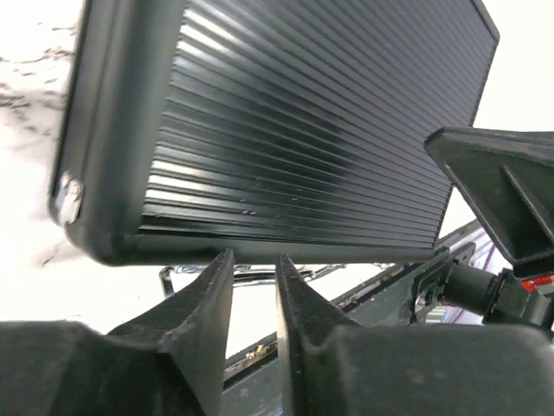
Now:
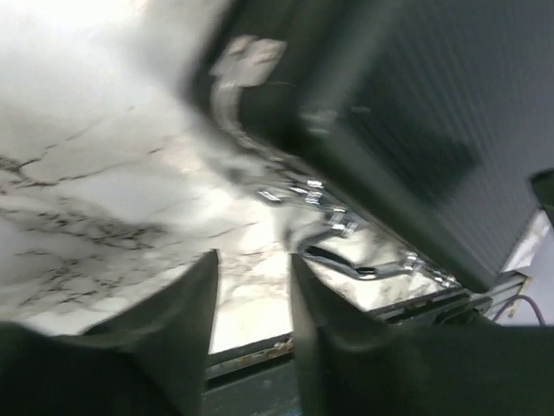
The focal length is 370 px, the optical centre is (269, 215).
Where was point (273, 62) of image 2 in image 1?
[78, 202]
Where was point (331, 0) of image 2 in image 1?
[100, 148]
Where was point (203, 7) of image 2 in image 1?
[42, 142]
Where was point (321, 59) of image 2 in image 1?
[104, 198]
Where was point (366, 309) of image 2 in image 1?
[330, 299]
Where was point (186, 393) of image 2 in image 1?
on the gripper
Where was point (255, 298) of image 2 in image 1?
hidden
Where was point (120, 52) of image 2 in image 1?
out of view
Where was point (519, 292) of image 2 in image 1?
hidden
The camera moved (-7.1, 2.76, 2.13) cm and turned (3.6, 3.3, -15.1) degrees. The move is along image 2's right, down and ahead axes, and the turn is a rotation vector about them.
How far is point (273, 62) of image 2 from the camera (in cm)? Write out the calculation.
Same point in image 1: (78, 202)
Lens distortion: small
Without the rotation = (78, 202) rotated by (-3.6, -3.3, 15.1) degrees = (59, 171)
Shift in x = 59 − 273 = -214 px
Pixels from centre = 59 − 269 = -210 px
Depth = (focal length × move right − pixels from centre × move ahead) ÷ shift = (370 × (-7.1) − (-210) × 2.13) ÷ (-214) = (-2627 − (-447.3)) ÷ (-214) = -2179.7 ÷ (-214) = 10.2 cm
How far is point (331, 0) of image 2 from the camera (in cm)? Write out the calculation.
Same point in image 1: (100, 148)
Lens distortion: small
Without the rotation = (100, 148) rotated by (-3.6, -3.3, 15.1) degrees = (97, 125)
Shift in x = 97 − 331 = -234 px
Pixels from centre = 97 − 269 = -172 px
Depth = (focal length × move right − pixels from centre × move ahead) ÷ shift = (370 × (-7.1) − (-172) × 2.13) ÷ (-234) = (-2627 − (-366.36)) ÷ (-234) = -2260.64 ÷ (-234) = 9.7 cm
